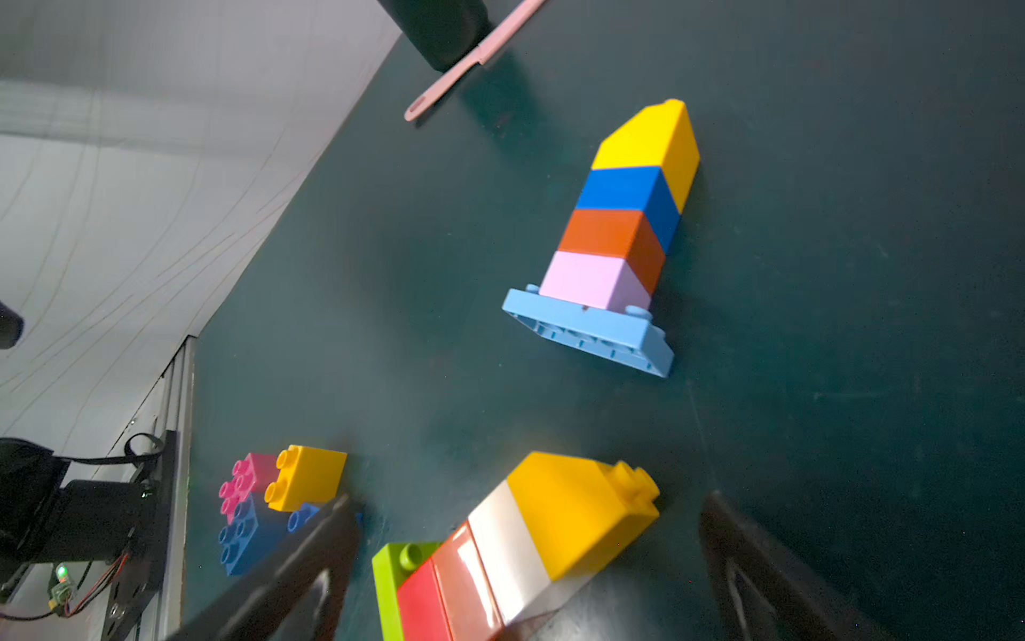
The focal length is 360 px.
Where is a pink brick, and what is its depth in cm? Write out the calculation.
Pixel: (596, 281)
Edges: (548, 270), (646, 291)
Apparent size = √((646 - 548)² + (291 - 270)²) = 100 px
Actual size ≈ 4.0 cm
Depth = focal length × actual size / apparent size = 360 × 4.0 / 100 = 14.4 cm
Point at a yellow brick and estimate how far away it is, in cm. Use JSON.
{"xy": [585, 501], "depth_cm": 10.2}
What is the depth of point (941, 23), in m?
0.13
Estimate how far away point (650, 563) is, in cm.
11.8
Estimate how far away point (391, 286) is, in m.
0.28
